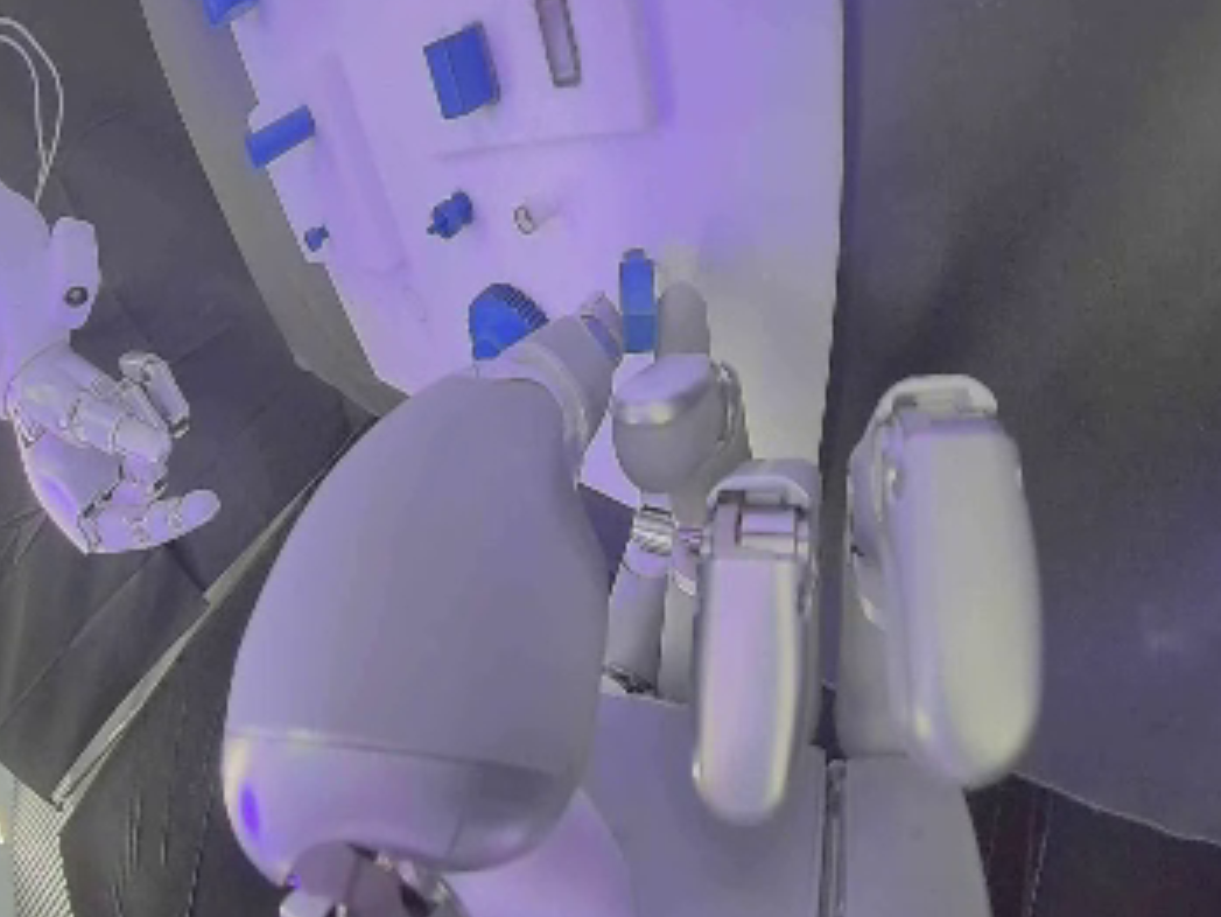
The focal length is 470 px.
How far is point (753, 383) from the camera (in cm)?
15.6
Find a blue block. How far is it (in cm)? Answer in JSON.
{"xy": [463, 78], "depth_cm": 13.2}
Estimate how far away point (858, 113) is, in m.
0.095
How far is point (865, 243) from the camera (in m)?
0.110
